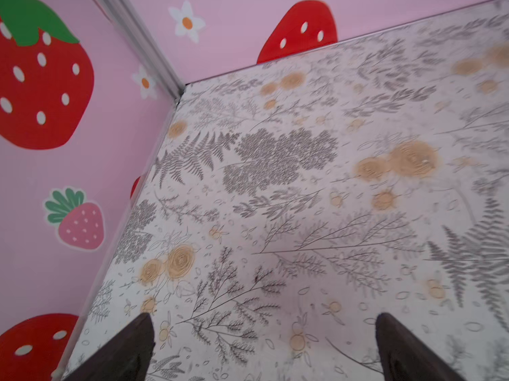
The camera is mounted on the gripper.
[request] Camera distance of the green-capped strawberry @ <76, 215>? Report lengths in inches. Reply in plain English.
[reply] In camera coordinates, the green-capped strawberry @ <76, 215> has a depth of 13.8 in.
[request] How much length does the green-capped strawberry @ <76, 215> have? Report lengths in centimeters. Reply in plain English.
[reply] The physical length of the green-capped strawberry @ <76, 215> comes to roughly 8.9 cm.
